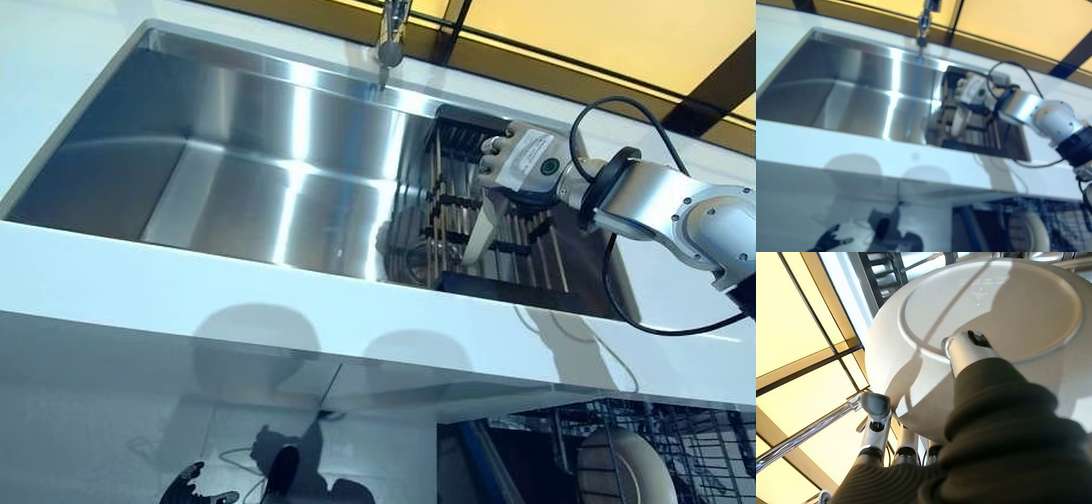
Would you say the point at [916, 369] lies more than 300 millimeters from where the camera is?
(1) Yes
(2) No
-> 2
Compute the depth of the point at [1072, 393] in camera coordinates.
(1) 41 millimeters
(2) 89 millimeters
(3) 19 millimeters
(4) 9 millimeters
-> 2
I'd like to know the distance between the point at [863, 381] and the point at [907, 407].
(1) 762 millimeters
(2) 387 millimeters
(3) 2955 millimeters
(4) 1500 millimeters
-> 2
Depth ordering question: the point at [926, 406] in front of the point at [863, 381] relative to the camera?
(1) No
(2) Yes
-> 2
does the point at [932, 365] sit further than 50 millimeters away from the lens
(1) Yes
(2) No
-> 1
How far is the point at [916, 369] to the point at [926, 406]?
(1) 256 millimeters
(2) 122 millimeters
(3) 58 millimeters
(4) 28 millimeters
-> 4
Depth of the point at [907, 407] from the viewer?
(1) 65 millimeters
(2) 113 millimeters
(3) 21 millimeters
(4) 37 millimeters
-> 2
